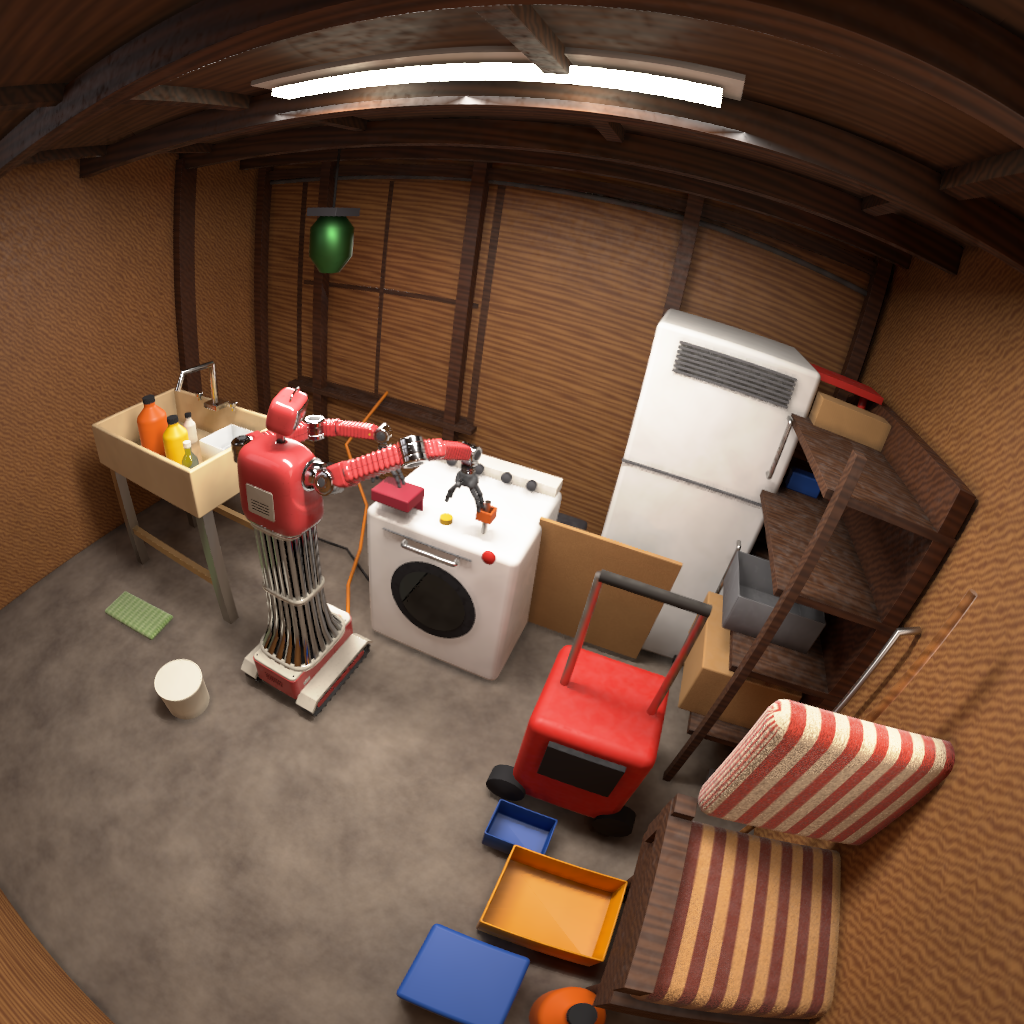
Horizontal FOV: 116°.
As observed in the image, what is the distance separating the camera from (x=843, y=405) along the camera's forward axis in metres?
1.815

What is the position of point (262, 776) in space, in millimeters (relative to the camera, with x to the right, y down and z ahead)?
(-1125, 1193, 1868)

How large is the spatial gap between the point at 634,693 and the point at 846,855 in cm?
105.0

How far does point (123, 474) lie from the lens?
2.269 metres

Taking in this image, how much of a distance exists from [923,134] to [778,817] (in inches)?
72.38

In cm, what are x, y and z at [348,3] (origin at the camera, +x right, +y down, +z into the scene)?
(-25.1, -78.0, 46.1)

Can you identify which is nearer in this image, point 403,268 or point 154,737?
point 154,737

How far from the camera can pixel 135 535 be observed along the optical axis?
105.40 inches

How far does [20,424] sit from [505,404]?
3.307 metres

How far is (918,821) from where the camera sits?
901mm

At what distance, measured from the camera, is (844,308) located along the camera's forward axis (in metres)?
2.315

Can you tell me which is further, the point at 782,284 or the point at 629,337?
the point at 629,337

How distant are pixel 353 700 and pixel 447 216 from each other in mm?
2963

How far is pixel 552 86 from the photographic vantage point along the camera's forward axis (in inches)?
41.33

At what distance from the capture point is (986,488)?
1.100m

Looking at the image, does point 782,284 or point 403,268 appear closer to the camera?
point 782,284

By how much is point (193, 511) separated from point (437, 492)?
4.034ft

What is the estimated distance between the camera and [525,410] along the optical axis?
133.36 inches

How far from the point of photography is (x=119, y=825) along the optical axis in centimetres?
142.8

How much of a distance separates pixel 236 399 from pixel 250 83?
320.2cm

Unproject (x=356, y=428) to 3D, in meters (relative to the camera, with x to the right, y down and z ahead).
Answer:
(-0.684, -0.367, 2.128)

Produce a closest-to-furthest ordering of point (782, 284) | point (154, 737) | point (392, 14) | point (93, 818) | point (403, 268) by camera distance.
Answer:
point (392, 14) < point (93, 818) < point (154, 737) < point (782, 284) < point (403, 268)

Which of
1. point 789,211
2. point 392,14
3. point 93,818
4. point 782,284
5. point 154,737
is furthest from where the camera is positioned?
point 782,284
